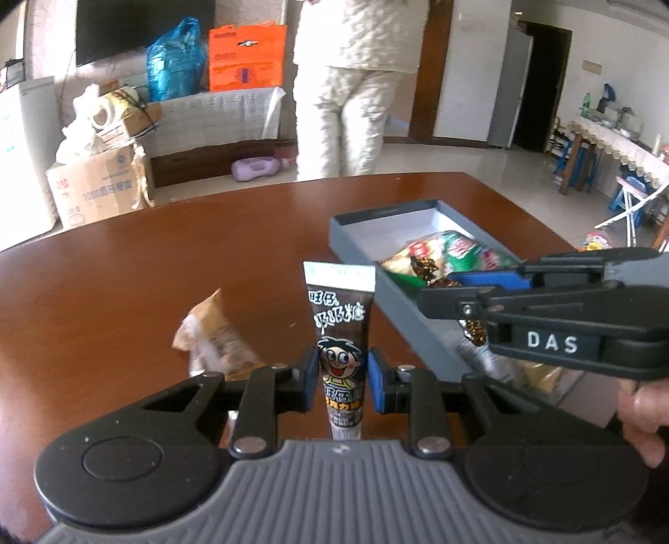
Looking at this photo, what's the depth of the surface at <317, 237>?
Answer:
I'd say 398 millimeters.
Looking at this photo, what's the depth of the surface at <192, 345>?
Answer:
I'd say 206 millimeters.
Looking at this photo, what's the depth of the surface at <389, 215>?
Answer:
I'd say 398 millimeters.
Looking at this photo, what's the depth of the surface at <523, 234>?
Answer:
I'd say 468 millimeters.
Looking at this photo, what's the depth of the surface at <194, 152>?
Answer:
I'd say 1564 millimeters.
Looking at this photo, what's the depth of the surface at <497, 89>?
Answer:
I'd say 2614 millimeters.
